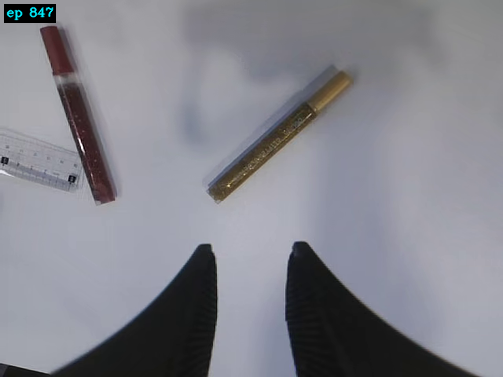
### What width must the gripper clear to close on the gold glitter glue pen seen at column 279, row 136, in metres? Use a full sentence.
The width of the gold glitter glue pen seen at column 279, row 136 is 0.014 m.

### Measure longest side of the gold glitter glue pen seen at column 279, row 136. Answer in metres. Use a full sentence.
The estimated length of the gold glitter glue pen seen at column 279, row 136 is 0.131 m.

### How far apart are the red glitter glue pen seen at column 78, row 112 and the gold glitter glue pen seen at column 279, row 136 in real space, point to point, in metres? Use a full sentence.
Between the red glitter glue pen seen at column 78, row 112 and the gold glitter glue pen seen at column 279, row 136, the distance is 0.147 m.

